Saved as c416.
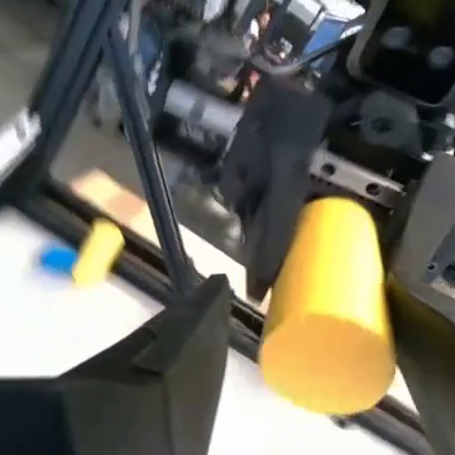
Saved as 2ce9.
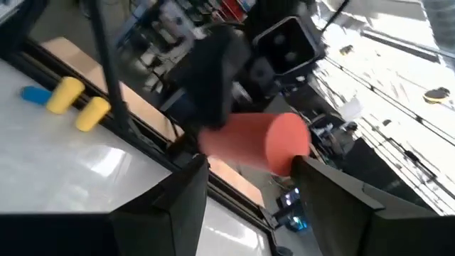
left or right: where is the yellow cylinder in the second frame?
Left
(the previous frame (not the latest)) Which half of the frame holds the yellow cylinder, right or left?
Right
